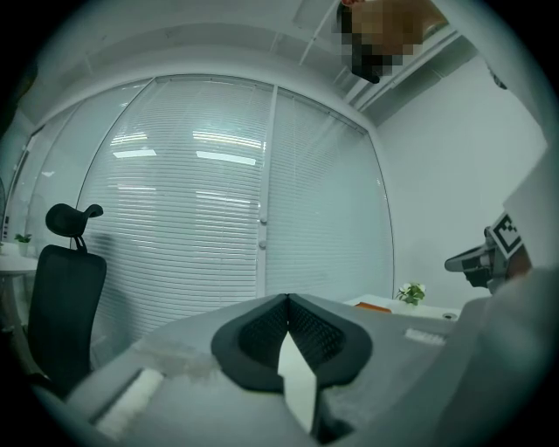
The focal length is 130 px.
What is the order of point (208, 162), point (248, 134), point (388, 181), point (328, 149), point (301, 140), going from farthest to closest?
point (388, 181)
point (328, 149)
point (301, 140)
point (248, 134)
point (208, 162)

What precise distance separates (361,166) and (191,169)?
1.138 meters

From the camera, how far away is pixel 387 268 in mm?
828

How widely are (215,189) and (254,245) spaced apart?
30.3 cm

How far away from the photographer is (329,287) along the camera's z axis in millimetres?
647

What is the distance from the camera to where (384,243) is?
33.55 inches

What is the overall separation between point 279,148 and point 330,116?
728 mm

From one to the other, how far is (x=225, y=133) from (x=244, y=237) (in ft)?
1.842

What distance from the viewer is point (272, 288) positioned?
1.829 ft

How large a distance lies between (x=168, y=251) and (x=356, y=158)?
1.333 meters

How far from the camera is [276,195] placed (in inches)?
24.98

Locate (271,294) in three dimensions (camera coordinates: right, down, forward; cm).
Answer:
(-4.2, 31.9, 55.1)

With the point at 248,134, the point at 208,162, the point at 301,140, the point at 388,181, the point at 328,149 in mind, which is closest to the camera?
the point at 208,162

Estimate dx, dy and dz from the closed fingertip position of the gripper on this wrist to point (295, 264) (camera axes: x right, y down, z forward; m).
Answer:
(0.064, 0.142, 0.498)

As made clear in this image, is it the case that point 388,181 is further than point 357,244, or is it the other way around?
point 388,181

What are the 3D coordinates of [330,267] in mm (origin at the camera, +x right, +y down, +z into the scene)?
(270, 235, 667)

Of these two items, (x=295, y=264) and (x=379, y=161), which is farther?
(x=379, y=161)

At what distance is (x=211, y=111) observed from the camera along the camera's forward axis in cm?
58.4

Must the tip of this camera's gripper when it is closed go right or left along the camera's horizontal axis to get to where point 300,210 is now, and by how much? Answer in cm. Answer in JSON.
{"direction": "right", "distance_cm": 9.6}

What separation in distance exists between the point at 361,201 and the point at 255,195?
0.716 meters

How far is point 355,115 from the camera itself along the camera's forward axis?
1.052m

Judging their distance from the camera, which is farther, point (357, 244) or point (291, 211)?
point (357, 244)

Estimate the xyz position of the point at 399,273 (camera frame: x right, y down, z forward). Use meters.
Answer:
(0.972, 0.407, 0.822)

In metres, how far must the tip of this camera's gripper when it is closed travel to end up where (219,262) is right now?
0.480

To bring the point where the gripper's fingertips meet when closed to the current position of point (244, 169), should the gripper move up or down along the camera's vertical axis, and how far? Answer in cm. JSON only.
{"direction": "up", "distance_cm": 31.4}

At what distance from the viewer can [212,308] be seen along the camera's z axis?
458 mm

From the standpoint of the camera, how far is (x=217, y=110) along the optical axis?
0.598 m
